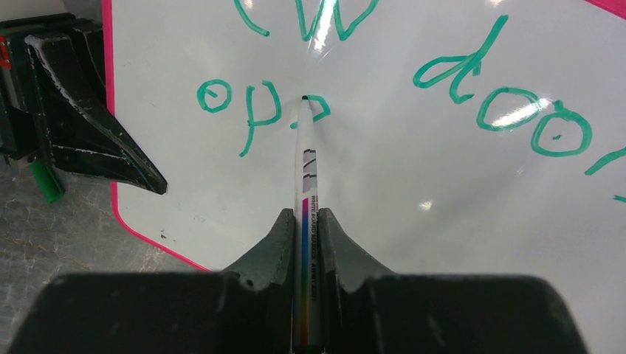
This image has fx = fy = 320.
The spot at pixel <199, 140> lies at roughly 217 mm from the camera.
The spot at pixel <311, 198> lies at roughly 134 mm from the camera.
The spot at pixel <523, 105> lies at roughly 149 mm from the camera.
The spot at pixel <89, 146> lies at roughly 233 mm from the camera.
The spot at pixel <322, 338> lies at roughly 90 mm from the camera.
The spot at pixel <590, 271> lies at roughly 185 mm from the camera.
